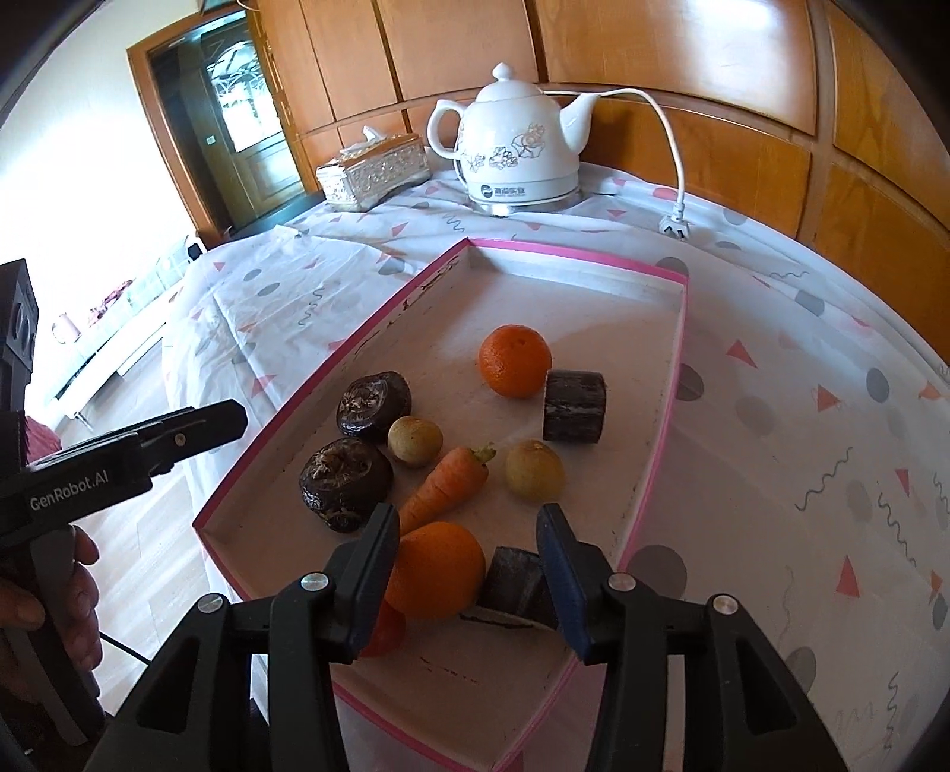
Would the small tan-green round fruit at pixel (532, 467) make it through a 60 millimetres-wide passage? Reply YES or NO. YES
Which is farther out, the pink-rimmed tray or the white electric kettle? Tell me briefly. I'd go with the white electric kettle.
